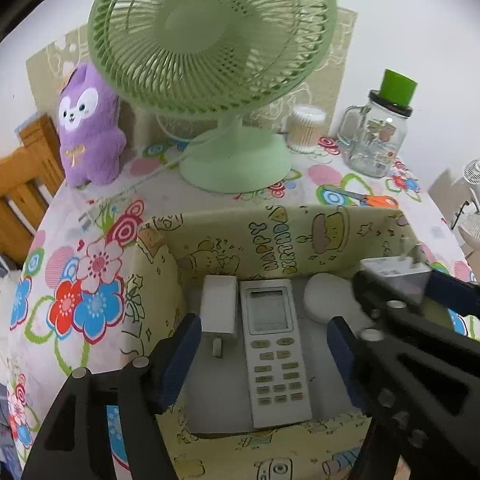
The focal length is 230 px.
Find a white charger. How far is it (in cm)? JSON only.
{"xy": [218, 305], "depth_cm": 15.9}
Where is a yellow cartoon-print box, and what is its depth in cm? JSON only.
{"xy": [223, 229], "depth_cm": 14.3}
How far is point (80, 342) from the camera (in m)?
0.166
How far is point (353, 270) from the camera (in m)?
0.204
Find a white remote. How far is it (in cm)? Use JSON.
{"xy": [273, 343], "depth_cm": 16.4}
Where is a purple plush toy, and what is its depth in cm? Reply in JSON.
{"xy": [88, 126], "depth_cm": 21.2}
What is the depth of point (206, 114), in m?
0.188
